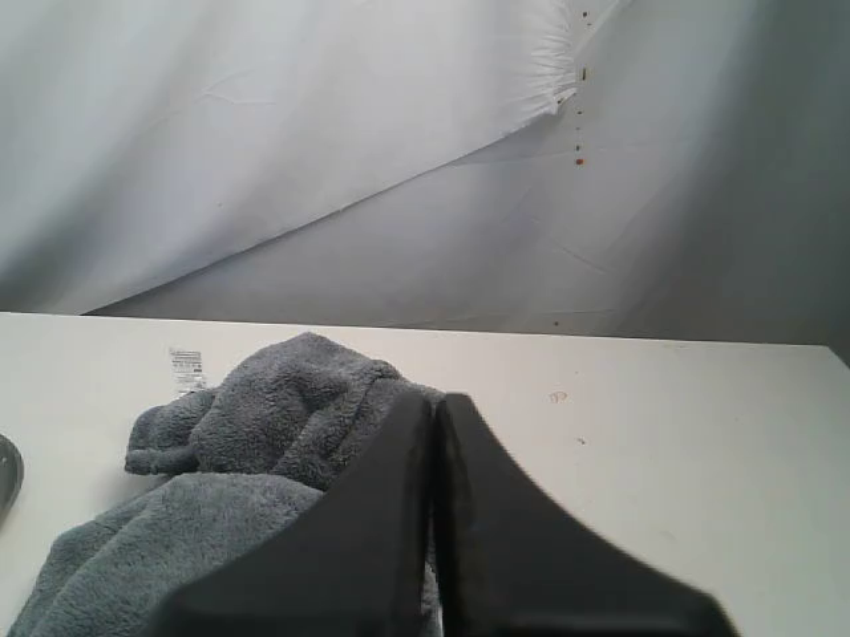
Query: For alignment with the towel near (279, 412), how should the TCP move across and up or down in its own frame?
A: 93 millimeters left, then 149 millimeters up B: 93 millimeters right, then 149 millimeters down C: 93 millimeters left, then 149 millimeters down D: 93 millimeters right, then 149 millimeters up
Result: C: 93 millimeters left, then 149 millimeters down
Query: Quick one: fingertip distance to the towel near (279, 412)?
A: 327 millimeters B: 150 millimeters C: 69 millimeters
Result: A: 327 millimeters
